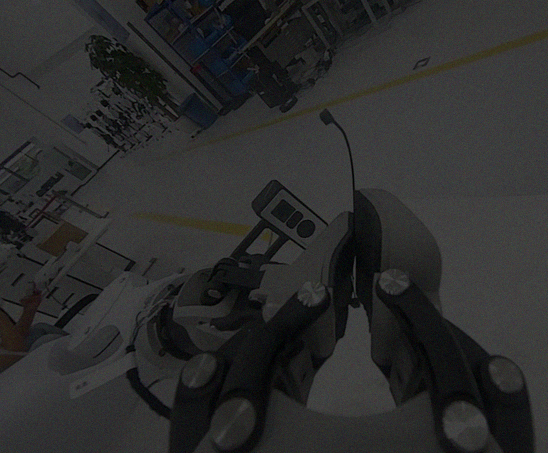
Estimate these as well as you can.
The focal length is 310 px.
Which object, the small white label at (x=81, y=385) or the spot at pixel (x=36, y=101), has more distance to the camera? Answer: the spot at pixel (x=36, y=101)
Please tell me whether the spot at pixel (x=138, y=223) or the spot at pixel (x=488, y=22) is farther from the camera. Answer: the spot at pixel (x=138, y=223)
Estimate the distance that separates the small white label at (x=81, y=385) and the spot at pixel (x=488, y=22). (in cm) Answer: 279 cm
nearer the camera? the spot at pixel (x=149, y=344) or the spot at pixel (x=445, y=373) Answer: the spot at pixel (x=445, y=373)
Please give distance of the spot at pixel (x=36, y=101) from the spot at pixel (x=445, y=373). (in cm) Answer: 776 cm
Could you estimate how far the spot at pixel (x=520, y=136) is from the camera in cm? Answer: 116 cm
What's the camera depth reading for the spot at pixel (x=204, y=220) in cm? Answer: 317 cm
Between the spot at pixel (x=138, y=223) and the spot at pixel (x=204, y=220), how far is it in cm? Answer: 180 cm
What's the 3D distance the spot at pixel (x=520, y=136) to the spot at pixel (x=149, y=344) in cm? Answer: 161 cm
